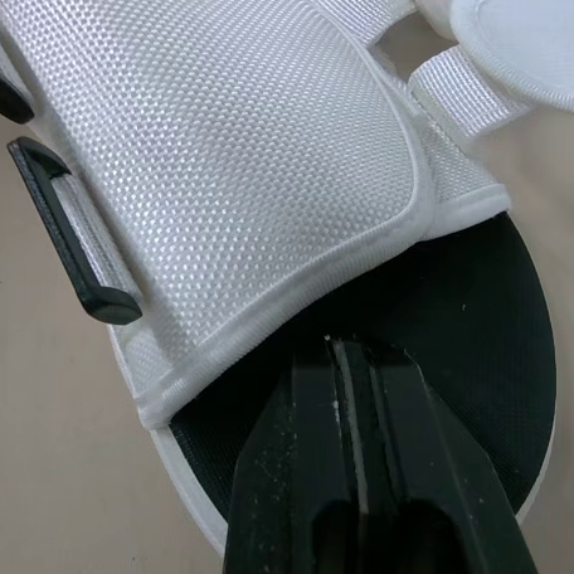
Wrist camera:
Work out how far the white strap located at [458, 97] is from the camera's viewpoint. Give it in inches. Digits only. 4.6
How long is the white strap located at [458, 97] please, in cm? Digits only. 2.4
